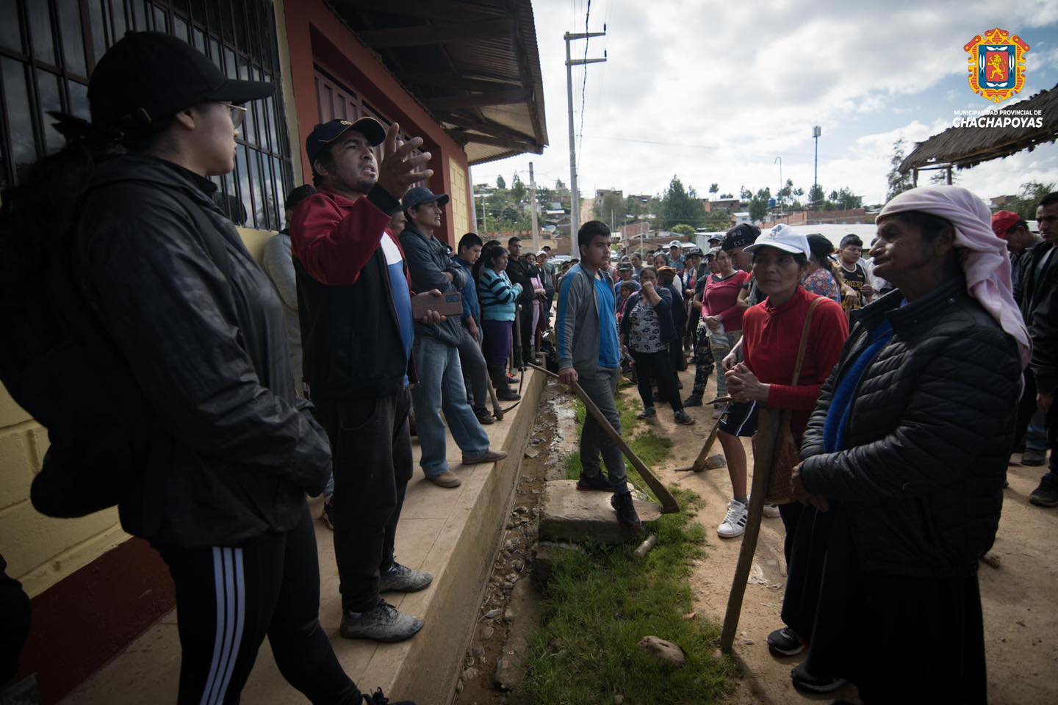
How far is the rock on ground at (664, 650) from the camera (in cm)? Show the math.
Edge pixels: (640, 639), (684, 661)
Real span ≈ 24.3 cm
Apparent span = √((684 - 640)² + (661 - 639)²) = 49 px
Focal length ≈ 550 px
Distance from the camera = focal length · real span / apparent span = 550 · 24.3 / 49 = 272.8 cm
